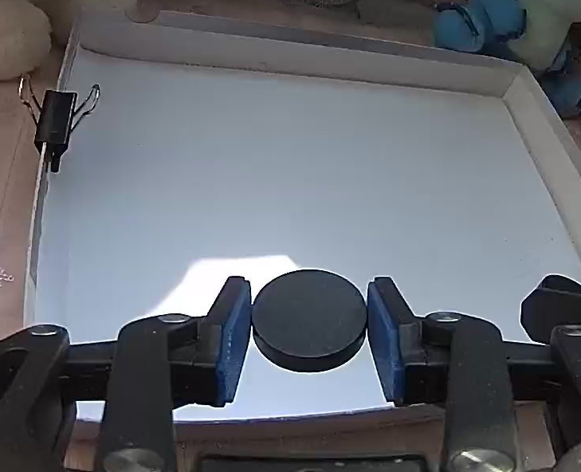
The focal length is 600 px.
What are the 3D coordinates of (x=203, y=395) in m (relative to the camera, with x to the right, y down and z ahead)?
(-0.015, 0.028, 0.101)

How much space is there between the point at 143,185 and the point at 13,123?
0.08 metres

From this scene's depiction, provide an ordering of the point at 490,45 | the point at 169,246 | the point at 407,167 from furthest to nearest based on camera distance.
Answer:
the point at 490,45
the point at 407,167
the point at 169,246

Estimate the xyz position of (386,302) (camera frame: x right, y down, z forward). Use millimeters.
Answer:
(21, 15, 131)

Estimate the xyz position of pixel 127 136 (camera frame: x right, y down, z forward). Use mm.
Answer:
(-85, -50, 298)

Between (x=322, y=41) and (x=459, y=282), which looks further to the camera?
(x=322, y=41)

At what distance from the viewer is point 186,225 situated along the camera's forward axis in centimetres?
27.6

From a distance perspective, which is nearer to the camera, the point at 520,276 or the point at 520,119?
the point at 520,276

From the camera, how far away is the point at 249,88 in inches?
13.54

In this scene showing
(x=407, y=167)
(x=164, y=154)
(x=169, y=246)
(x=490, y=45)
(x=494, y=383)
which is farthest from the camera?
(x=490, y=45)

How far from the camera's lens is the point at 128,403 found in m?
0.08

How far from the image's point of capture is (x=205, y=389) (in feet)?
0.33

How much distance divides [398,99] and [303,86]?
0.210 ft

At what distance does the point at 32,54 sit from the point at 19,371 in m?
0.26

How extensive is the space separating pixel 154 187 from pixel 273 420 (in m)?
0.14

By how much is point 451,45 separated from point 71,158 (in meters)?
0.25

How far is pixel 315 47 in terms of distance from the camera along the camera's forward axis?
1.146ft

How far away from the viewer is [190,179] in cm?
29.2

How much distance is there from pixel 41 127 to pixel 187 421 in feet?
0.47

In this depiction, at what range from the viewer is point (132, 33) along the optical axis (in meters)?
0.32

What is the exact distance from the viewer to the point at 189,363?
0.10 metres

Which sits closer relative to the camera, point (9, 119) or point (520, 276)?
point (9, 119)

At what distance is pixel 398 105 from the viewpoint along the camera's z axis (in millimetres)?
369
